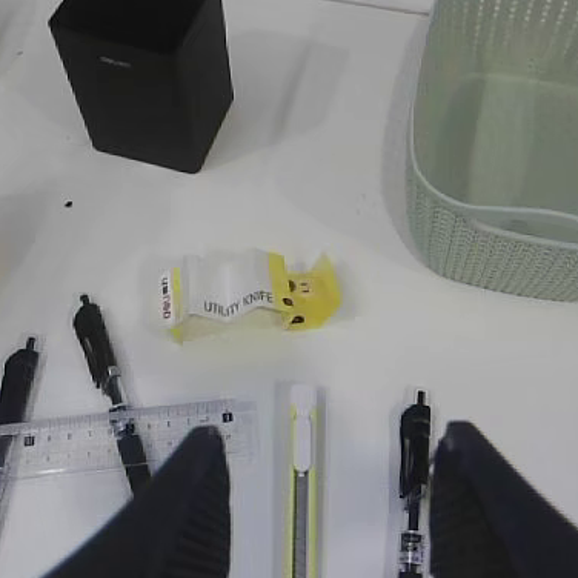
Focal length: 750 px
The Euclidean distance from the gripper fingertips to the green basket near (561,120) is 448 millimeters.
